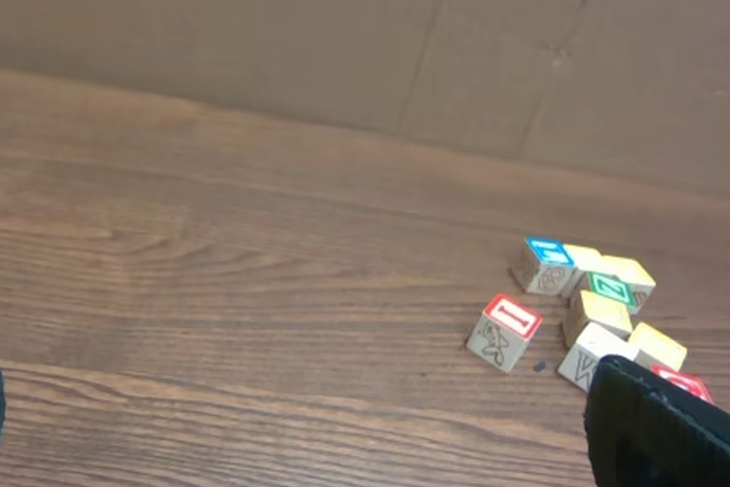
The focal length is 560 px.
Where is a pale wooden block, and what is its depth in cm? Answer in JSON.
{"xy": [509, 322], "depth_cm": 34.0}
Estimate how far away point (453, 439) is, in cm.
29.4
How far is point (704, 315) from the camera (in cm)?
44.5
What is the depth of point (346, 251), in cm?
42.4
